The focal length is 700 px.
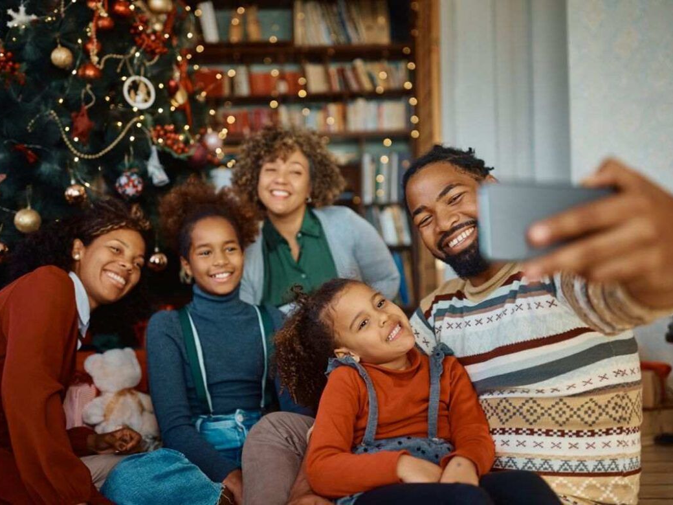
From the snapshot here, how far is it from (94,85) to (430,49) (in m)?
2.61

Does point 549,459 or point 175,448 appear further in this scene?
point 175,448

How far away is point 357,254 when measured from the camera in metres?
2.87

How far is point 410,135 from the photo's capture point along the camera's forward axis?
17.4 feet

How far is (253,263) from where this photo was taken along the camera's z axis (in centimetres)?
268

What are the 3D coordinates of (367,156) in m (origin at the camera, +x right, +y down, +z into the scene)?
(0.24, -0.72, 5.22)

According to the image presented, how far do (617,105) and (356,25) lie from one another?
2524 mm

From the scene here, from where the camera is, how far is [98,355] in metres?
2.22

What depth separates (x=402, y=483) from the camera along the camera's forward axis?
4.07 ft

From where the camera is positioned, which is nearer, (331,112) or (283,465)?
(283,465)

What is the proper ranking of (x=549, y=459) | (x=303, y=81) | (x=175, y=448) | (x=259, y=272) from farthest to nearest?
(x=303, y=81)
(x=259, y=272)
(x=175, y=448)
(x=549, y=459)

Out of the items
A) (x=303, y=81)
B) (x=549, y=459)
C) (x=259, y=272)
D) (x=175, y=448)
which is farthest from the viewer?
(x=303, y=81)

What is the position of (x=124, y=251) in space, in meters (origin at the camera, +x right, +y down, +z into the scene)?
(-0.67, 0.00, 2.20)

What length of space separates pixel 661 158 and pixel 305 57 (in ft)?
9.67

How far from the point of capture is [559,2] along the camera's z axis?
3934mm

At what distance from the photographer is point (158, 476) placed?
1703 mm

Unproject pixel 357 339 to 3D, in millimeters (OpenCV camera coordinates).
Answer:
(48, 198, 1584)

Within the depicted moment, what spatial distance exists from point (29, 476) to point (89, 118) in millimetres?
1720

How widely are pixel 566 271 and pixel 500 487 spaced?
41 centimetres

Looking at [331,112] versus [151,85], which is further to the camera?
[331,112]

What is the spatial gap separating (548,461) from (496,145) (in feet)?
11.3

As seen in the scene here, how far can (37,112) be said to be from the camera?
2.71 metres

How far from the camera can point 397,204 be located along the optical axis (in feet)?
17.2
